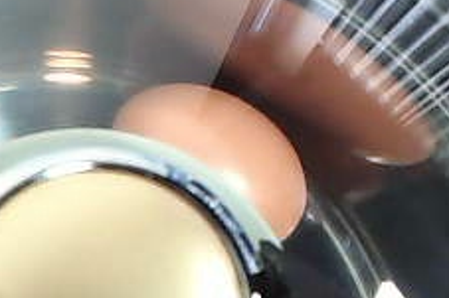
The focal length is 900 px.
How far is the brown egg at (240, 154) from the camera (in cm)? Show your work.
Real size ≈ 5.4 cm
Opposite edges: (146, 91), (305, 199)
Apparent size = √((305 − 146)² + (199 − 91)²) = 192 px
Depth = focal length × real size ÷ apparent size = 900 × 5.4 ÷ 192 = 25.3 cm
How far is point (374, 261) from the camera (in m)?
0.242
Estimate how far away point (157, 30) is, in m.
0.236
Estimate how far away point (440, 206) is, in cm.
21.5
